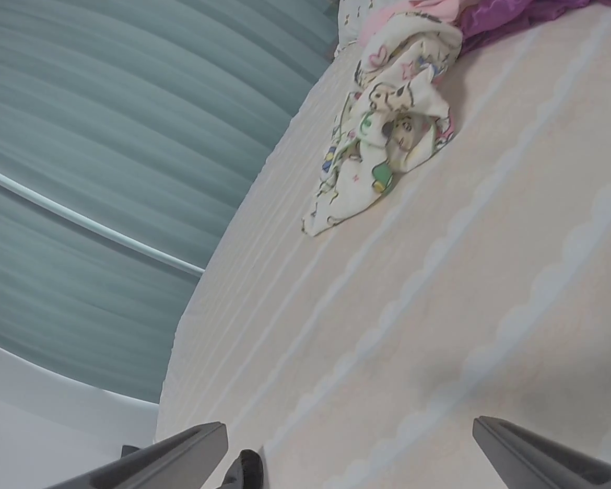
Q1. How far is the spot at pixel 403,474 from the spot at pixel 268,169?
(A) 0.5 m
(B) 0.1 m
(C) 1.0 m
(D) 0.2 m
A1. C

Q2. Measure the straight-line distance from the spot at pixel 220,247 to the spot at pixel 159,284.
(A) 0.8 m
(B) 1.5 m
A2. A

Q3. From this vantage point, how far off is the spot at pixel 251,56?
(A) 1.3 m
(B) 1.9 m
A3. A

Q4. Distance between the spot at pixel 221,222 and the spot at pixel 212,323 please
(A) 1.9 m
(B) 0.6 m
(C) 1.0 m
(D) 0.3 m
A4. C

